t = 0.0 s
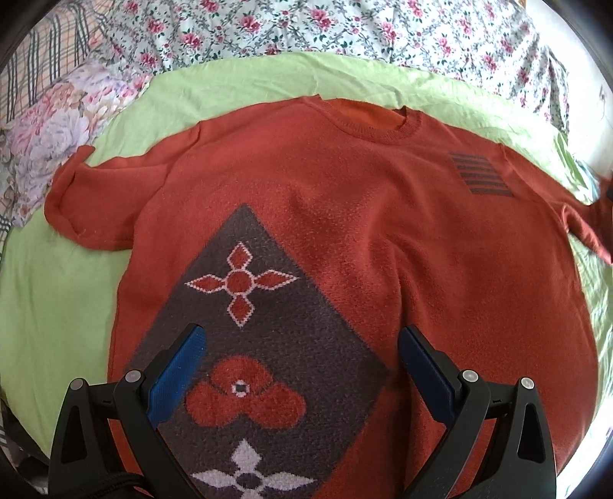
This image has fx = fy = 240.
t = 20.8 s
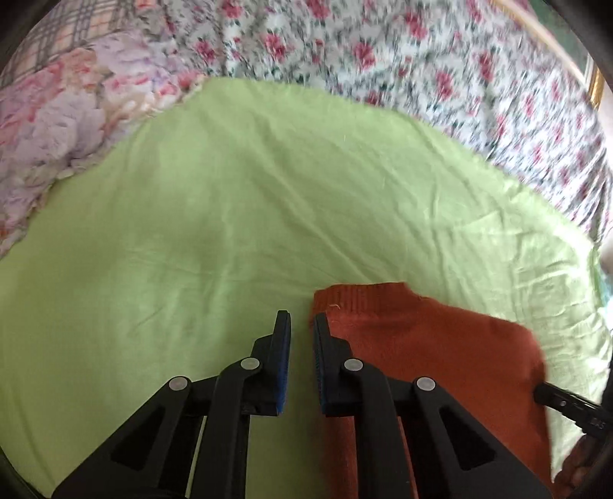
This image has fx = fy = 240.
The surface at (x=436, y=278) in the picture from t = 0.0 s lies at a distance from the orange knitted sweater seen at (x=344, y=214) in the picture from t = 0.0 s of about 9 cm.
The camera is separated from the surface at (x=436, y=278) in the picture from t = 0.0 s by 17 cm.
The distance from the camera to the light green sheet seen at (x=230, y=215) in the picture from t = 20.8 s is 20 cm.
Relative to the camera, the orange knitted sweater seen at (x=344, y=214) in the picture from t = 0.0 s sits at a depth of 19 cm.
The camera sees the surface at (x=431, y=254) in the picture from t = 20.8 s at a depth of 22 cm.
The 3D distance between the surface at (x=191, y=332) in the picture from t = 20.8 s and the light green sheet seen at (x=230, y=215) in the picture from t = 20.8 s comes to 10 cm.
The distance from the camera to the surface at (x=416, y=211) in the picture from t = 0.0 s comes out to 21 cm.
